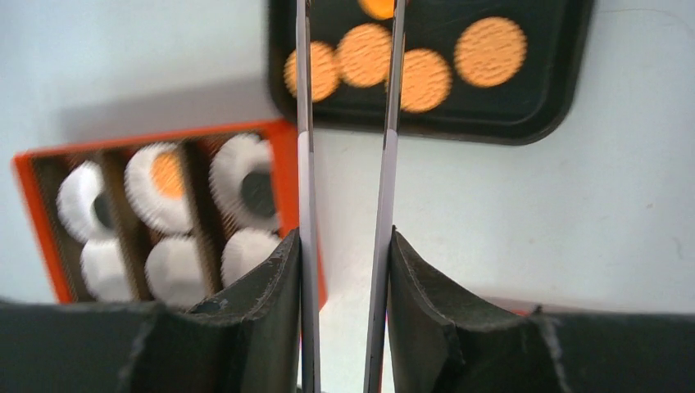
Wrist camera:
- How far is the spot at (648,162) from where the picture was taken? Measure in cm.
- 25.8 cm.
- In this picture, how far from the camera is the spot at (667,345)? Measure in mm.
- 32 mm.
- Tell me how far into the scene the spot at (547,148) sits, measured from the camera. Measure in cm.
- 27.6 cm.
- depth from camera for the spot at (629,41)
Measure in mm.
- 244 mm.
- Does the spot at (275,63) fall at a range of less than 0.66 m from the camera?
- Yes.
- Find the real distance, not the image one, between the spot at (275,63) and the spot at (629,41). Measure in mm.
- 266 mm.
